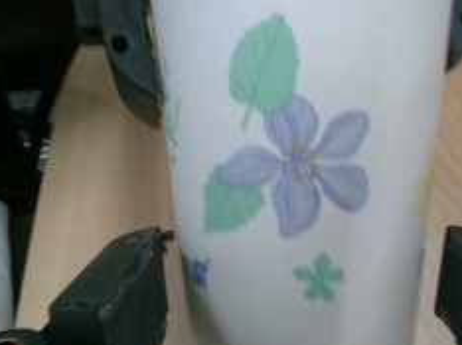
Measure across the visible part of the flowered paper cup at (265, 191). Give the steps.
Physical span ≈ 6.1 cm
Edge pixels: (174, 191), (427, 191)
Apparent span = 427 − 174 = 253 px
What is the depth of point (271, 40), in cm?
7.1
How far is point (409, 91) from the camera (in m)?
0.077
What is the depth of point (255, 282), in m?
0.105
